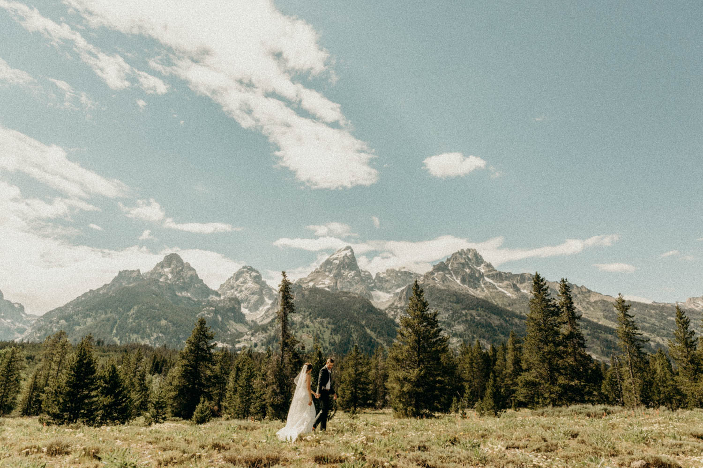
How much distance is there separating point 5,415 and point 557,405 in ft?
301

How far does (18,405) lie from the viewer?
61.7 meters

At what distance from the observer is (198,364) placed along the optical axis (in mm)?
36438

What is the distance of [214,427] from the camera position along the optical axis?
50.1ft

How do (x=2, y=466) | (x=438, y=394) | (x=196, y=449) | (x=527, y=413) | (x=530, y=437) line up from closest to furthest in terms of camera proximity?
(x=2, y=466)
(x=196, y=449)
(x=530, y=437)
(x=527, y=413)
(x=438, y=394)

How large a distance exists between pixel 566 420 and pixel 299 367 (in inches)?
953

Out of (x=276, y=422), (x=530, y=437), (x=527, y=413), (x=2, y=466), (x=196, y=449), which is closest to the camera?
(x=2, y=466)

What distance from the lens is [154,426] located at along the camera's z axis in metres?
18.7

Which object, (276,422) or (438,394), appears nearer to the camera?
(276,422)

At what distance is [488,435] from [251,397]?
44637 mm

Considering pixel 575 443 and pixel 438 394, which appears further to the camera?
pixel 438 394

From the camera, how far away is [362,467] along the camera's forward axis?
7.53m

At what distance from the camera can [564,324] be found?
33469 millimetres

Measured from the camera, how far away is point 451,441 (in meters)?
11.0

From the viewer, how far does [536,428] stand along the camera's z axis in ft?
43.4

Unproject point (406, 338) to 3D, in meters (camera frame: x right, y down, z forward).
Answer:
(5.53, 10.48, 30.89)

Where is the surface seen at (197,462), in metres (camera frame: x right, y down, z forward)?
(-3.97, 5.91, 7.93)

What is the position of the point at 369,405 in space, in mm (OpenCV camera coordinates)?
(4043, 38484, 68875)

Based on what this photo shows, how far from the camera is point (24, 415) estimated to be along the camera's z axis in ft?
181

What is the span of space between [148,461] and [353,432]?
7.17 metres

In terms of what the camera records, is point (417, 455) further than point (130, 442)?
No

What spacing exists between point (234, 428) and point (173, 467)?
7.15 meters

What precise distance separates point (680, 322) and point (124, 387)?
238 ft
